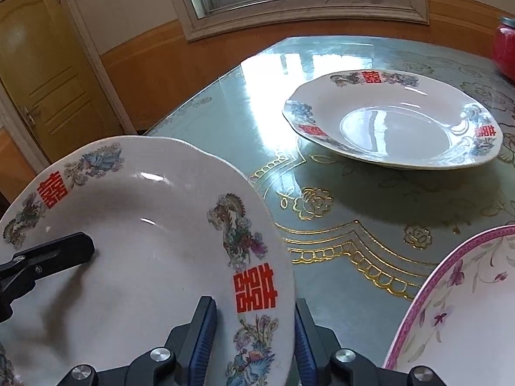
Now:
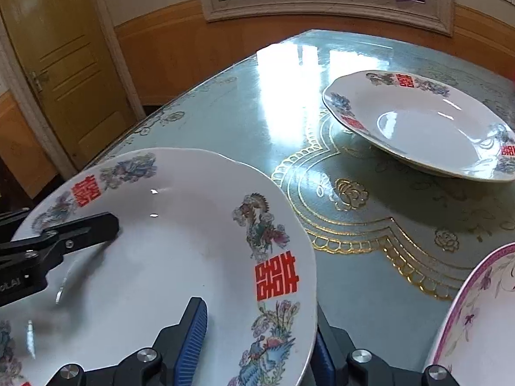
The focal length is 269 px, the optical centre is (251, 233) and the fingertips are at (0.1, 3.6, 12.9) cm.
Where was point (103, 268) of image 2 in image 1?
[82, 293]
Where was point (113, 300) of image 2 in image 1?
[98, 324]
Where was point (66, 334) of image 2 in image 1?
[52, 363]
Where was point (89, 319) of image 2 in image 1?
[74, 347]
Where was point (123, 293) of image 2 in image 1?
[105, 319]
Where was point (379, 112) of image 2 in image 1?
[343, 114]
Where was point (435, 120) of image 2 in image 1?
[405, 112]
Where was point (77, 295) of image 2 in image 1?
[58, 322]
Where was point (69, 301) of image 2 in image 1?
[51, 329]
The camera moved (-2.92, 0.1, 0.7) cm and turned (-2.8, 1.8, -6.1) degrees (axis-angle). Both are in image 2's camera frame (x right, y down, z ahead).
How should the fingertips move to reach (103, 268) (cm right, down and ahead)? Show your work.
Same point in image 1: (82, 293)
Lens distortion: too large to triangulate
Depth ≈ 15.8 cm
Right of the camera ≈ -9.8 cm
Down from the camera ≈ 2.3 cm
From the fingertips = (right, down, depth) − fingertips = (-9.8, 2.3, 15.8) − (0.1, 3.6, 12.9) = (-9.9, -1.3, 2.9) cm
Is that point where the fingertips would close? no
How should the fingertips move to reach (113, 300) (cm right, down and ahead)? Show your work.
Same point in image 1: (98, 324)
Lens distortion: too large to triangulate
Depth ≈ 14.5 cm
Right of the camera ≈ -8.4 cm
Down from the camera ≈ 4.1 cm
From the fingertips = (right, down, depth) − fingertips = (-8.4, 4.1, 14.5) − (0.1, 3.6, 12.9) = (-8.5, 0.5, 1.6) cm
Is that point where the fingertips would close? no
